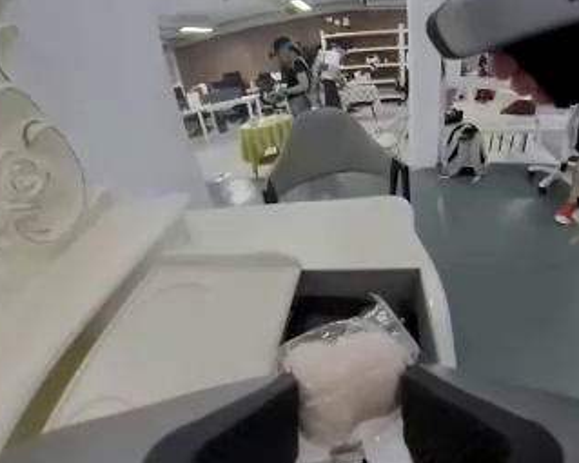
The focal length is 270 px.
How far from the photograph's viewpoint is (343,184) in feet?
3.43

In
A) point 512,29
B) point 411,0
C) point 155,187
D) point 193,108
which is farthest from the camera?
point 193,108

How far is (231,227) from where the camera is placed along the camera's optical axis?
431 millimetres

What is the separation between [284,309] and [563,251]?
158.1 centimetres

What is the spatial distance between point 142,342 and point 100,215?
0.24m

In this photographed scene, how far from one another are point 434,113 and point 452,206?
822 millimetres

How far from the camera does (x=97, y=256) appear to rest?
0.27 m

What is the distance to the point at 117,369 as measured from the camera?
0.16 metres

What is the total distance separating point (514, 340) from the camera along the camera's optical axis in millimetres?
744

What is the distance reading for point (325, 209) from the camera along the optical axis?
0.41 metres

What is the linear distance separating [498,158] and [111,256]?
8.634ft

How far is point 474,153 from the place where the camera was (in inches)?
65.31

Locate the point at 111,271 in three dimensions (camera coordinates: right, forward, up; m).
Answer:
(-0.166, 0.239, -0.036)

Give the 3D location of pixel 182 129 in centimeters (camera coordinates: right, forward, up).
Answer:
(-24.1, 58.6, 22.4)

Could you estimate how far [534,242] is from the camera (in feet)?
3.53

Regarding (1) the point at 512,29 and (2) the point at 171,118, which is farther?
(2) the point at 171,118

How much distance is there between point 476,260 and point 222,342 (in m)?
1.32

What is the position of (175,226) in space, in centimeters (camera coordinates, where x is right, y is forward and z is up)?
(-13.5, 31.8, 0.7)

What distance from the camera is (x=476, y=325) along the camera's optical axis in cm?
84.7

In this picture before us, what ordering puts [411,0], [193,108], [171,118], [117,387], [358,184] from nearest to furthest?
[117,387]
[171,118]
[358,184]
[411,0]
[193,108]

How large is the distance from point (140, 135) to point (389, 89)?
4.19m

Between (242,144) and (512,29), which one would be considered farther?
(242,144)
